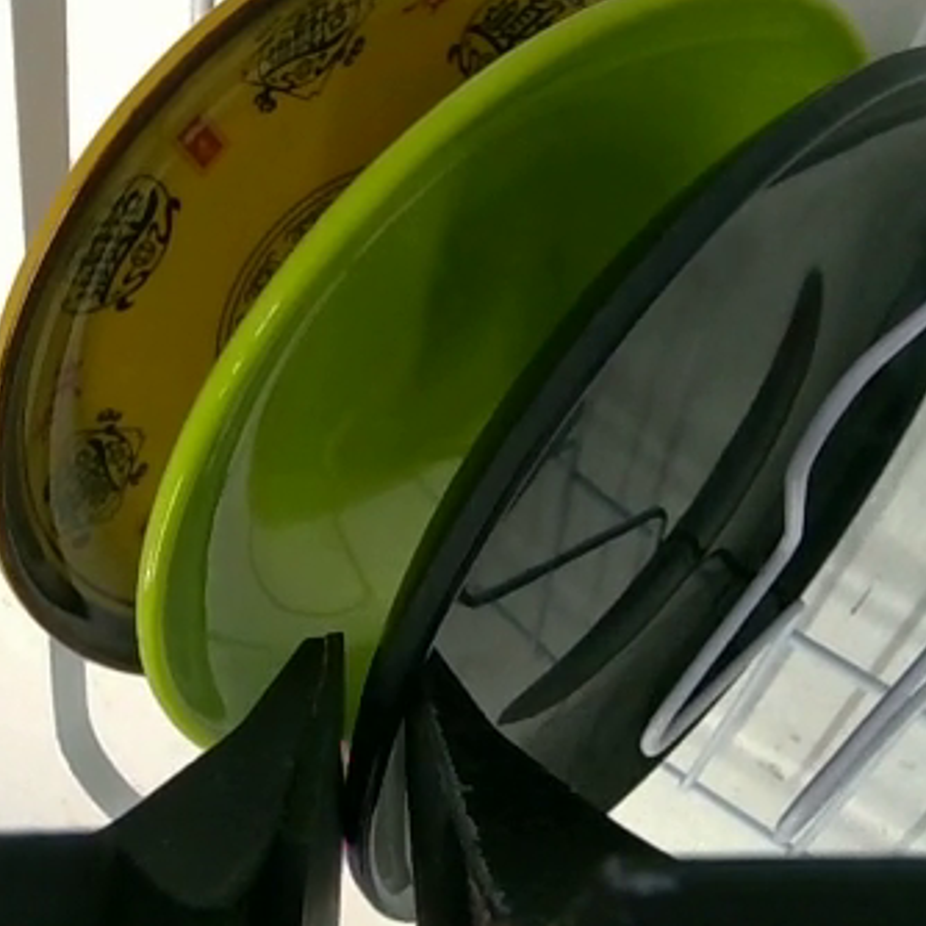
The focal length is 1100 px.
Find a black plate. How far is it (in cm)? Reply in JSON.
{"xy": [603, 525], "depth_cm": 16.3}
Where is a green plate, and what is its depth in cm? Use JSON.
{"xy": [364, 372], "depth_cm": 15.0}
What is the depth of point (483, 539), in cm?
11.8
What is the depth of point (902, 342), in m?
0.18
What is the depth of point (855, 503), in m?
0.21
